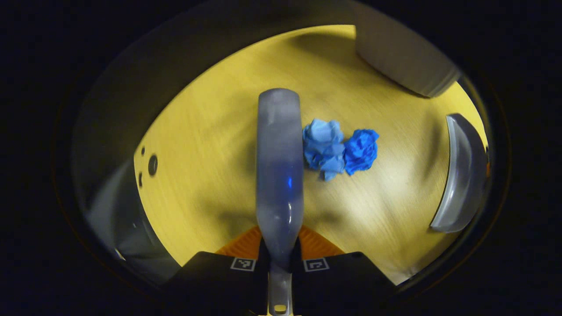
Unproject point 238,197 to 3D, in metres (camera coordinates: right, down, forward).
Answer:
(-0.050, 0.050, 0.157)

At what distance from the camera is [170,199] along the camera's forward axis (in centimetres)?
18.8

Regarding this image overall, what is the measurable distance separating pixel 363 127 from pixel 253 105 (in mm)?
141

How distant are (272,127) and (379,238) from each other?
0.181m

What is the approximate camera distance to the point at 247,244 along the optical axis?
0.296 feet

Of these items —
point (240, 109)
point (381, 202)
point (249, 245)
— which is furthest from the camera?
point (240, 109)

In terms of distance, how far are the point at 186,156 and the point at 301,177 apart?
18.8 centimetres

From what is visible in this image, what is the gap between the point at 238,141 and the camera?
167 mm

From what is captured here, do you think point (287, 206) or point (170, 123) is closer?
point (287, 206)

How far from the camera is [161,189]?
7.84 inches

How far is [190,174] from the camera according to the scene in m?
0.181

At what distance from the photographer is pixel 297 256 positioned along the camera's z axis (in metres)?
0.076

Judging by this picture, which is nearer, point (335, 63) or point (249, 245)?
point (249, 245)

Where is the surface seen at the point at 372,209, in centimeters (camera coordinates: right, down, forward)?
(10.1, 6.1, 12.2)

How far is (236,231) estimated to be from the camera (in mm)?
153

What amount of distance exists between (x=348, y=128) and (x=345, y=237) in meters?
0.137

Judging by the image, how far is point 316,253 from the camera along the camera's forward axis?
0.076 metres

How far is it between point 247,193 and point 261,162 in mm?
71

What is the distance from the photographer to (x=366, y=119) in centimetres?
13.3

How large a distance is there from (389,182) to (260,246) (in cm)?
14.9

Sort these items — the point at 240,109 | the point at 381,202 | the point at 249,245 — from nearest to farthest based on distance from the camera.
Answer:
the point at 249,245 → the point at 381,202 → the point at 240,109

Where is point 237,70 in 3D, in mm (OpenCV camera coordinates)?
(-75, -179, 190)
